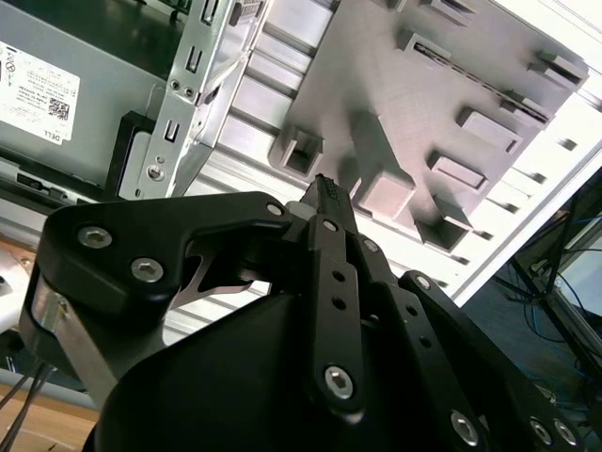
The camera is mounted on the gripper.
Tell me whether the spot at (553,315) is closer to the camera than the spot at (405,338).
no
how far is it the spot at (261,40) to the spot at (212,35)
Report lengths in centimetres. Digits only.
17.4
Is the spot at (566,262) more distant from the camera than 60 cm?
yes
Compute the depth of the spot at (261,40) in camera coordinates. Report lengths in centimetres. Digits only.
31.9
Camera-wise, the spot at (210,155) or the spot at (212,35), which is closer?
spot at (212,35)
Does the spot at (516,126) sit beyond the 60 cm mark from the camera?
no
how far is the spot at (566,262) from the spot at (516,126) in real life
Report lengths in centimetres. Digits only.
117.8
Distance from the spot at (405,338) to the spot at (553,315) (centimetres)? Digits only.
121.0
